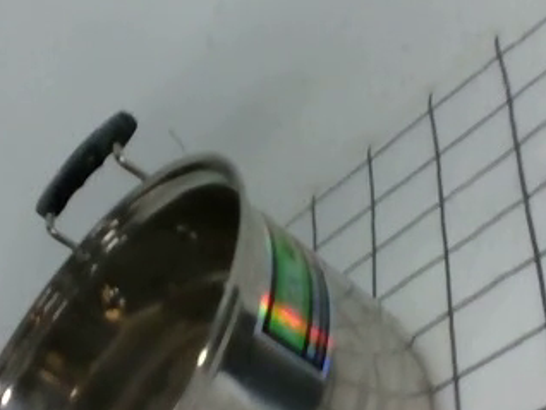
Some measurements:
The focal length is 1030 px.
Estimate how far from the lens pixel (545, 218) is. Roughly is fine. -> 49 cm
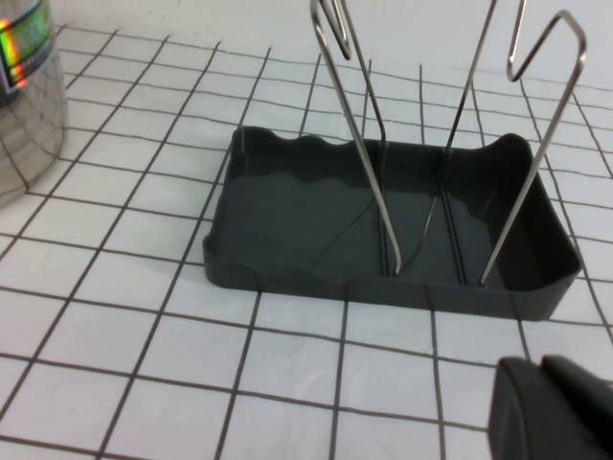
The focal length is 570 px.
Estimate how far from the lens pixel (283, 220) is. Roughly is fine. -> 38 cm
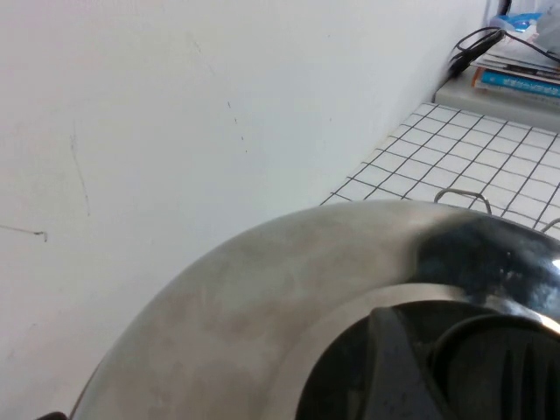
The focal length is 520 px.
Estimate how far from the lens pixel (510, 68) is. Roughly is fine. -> 92 cm
